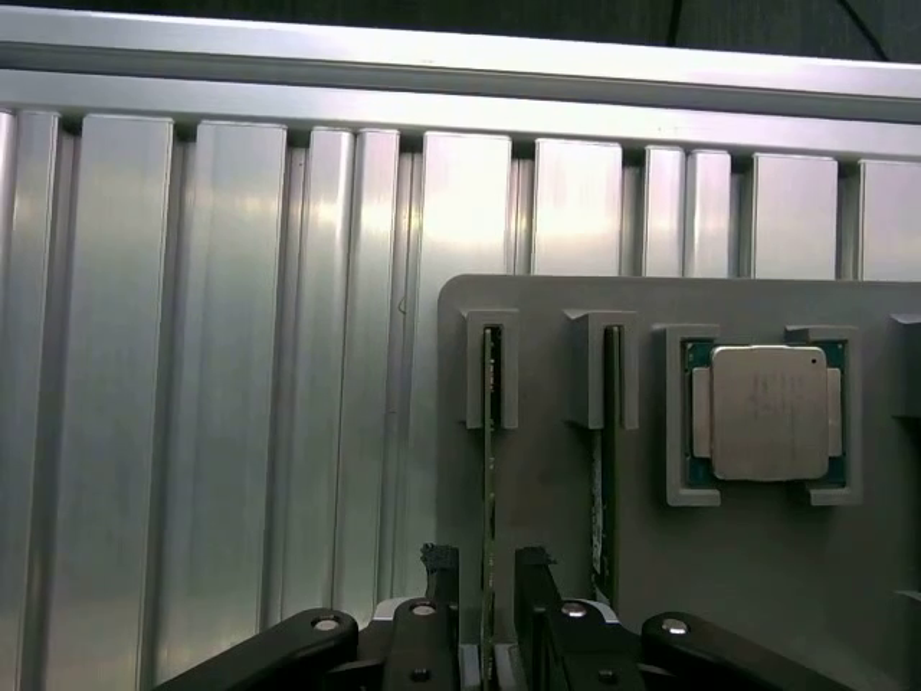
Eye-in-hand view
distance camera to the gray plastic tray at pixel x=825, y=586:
19.2 cm
